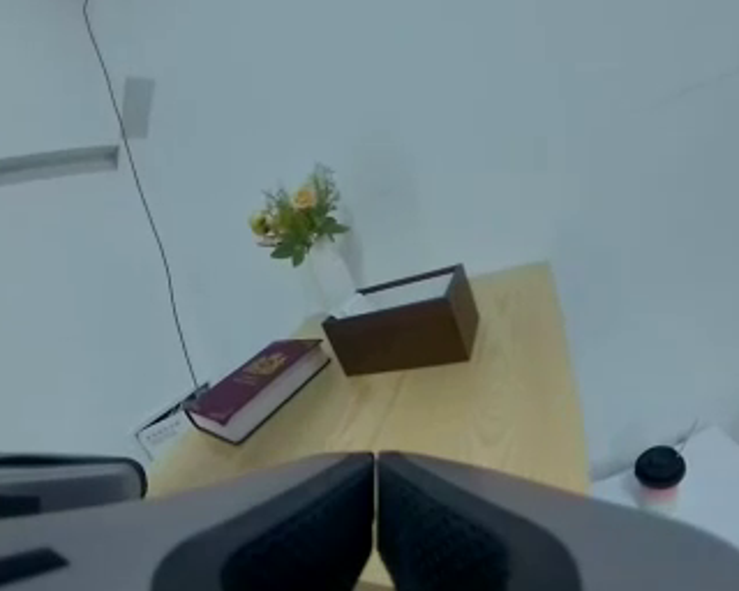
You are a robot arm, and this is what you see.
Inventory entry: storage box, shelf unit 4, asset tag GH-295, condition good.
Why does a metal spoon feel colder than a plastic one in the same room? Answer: Metal conducts heat away from your hand faster than plastic does.
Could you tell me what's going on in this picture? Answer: A gripper points toward a pale wooden table holding a dark red book, an open brown box and a vase of flowers, with a black-lidded cup off to the right.
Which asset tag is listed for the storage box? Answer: The storage box's asset tag is GH-295.
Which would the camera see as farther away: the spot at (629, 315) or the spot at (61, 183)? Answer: My answer is the spot at (61, 183).
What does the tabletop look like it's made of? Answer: Light-coloured wood
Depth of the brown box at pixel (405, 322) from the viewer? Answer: That's 45.8 cm.
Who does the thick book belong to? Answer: Can't tell from the photo
